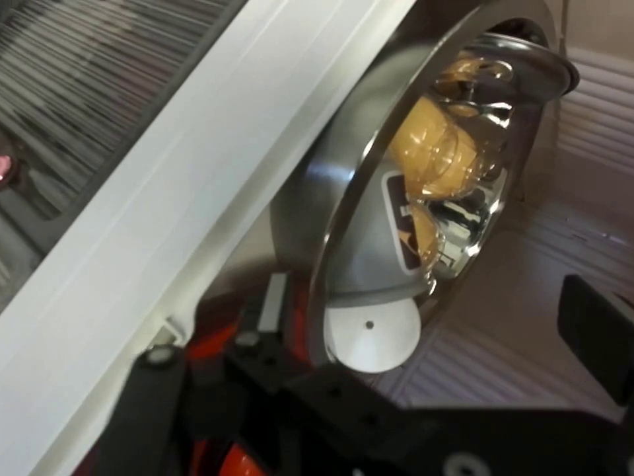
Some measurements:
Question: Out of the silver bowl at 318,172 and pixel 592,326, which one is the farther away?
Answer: The silver bowl at 318,172.

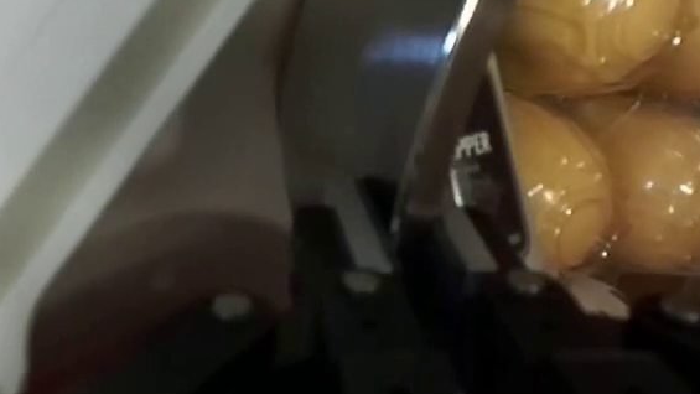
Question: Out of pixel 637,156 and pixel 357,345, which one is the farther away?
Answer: Pixel 637,156.

